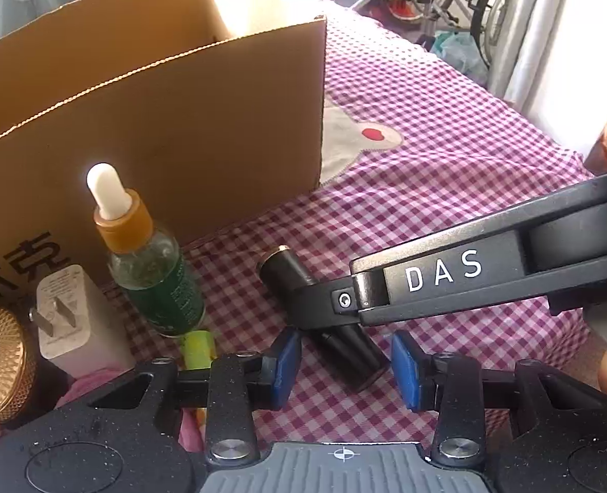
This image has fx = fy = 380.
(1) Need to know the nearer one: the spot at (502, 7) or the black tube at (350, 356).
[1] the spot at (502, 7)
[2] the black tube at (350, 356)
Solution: 2
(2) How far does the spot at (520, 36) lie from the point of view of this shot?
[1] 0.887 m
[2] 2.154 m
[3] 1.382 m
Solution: 1
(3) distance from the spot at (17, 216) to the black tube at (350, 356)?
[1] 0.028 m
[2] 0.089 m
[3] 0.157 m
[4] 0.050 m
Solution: 3
